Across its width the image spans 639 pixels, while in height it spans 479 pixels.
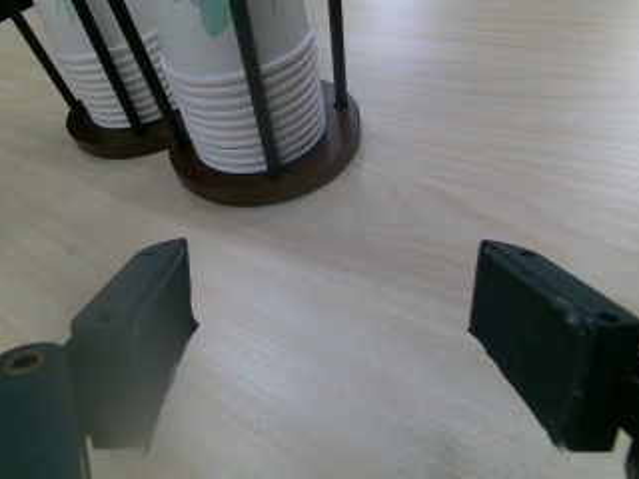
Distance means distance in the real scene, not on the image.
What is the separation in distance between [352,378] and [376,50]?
23.6 centimetres

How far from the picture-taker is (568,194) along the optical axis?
0.640ft

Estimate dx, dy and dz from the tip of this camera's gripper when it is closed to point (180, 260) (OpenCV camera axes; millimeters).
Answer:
(-32, -2, -18)

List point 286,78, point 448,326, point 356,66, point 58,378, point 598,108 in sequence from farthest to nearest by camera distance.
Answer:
point 356,66
point 598,108
point 286,78
point 448,326
point 58,378

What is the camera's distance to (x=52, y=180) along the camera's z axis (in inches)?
9.93

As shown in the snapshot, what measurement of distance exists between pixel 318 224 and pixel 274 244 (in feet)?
0.07

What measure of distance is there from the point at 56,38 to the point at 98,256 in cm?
12.3

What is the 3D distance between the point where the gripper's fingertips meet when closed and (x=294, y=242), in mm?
84

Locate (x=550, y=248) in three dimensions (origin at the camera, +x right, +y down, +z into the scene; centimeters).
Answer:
(9.1, 0.4, 17.7)

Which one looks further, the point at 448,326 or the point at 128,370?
the point at 448,326

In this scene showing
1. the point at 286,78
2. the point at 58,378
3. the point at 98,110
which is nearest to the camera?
the point at 58,378

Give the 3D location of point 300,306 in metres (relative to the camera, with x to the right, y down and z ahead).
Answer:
(-0.008, 0.027, 0.173)

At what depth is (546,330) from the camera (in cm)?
7.5

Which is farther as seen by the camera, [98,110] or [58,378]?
[98,110]

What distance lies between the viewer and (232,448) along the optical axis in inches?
5.52

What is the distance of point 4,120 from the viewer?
0.31 m

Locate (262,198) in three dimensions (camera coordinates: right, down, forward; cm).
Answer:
(-2.8, -2.0, 20.9)

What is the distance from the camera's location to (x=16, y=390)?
0.184 feet

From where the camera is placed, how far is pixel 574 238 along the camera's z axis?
179 millimetres

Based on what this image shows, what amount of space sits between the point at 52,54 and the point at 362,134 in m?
0.33

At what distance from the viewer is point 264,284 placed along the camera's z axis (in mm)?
183

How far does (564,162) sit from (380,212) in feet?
0.29

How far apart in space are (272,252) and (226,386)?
63mm

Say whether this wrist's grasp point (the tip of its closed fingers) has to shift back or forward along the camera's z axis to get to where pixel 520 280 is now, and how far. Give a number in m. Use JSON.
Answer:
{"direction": "back", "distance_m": 0.031}

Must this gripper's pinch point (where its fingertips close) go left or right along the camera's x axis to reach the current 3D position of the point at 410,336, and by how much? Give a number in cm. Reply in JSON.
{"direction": "right", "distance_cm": 3.1}

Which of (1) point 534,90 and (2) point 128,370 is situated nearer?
(2) point 128,370

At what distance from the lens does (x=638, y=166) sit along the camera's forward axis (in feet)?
0.66
